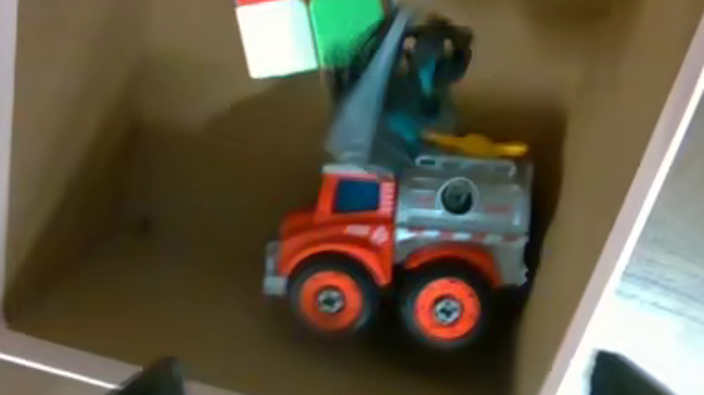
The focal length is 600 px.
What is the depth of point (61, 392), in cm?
32.1
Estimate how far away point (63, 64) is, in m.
0.198
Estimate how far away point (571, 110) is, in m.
0.249
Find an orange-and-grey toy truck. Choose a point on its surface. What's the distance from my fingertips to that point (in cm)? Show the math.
Where the fingertips would meet: pixel (370, 389), depth ≈ 9.5 cm
Orange-and-grey toy truck: pixel (410, 234), depth ≈ 22.3 cm
Ahead = object depth - fingertip depth = 22.3 - 9.5 = 12.8 cm
Right of the fingertips ≈ 1.5 cm
Down from the fingertips ≈ -1.1 cm
Distance = √(ahead² + right² + down²) = √(12.8² + 1.5² + (-1.1)²) = 12.9 cm
